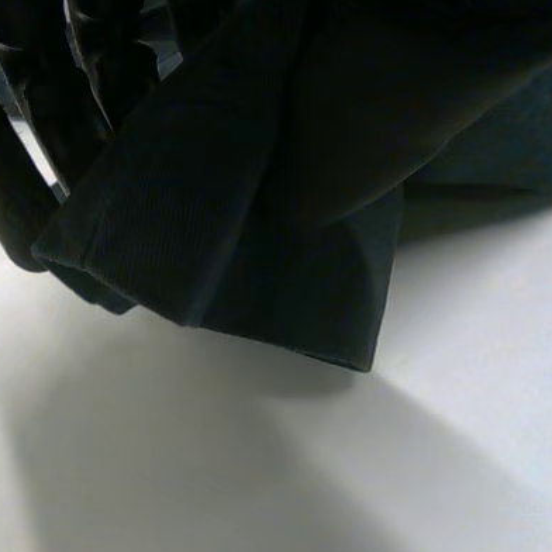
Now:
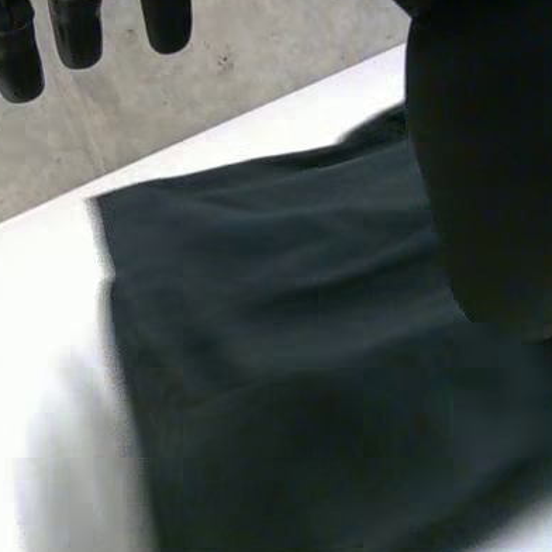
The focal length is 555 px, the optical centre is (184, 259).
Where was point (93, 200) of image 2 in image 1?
hidden
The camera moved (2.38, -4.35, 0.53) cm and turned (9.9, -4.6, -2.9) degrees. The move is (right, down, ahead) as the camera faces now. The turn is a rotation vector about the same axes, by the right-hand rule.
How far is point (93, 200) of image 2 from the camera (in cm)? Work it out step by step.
Same point in image 1: hidden, so can't triangulate
Estimated depth ~ 65.3 cm
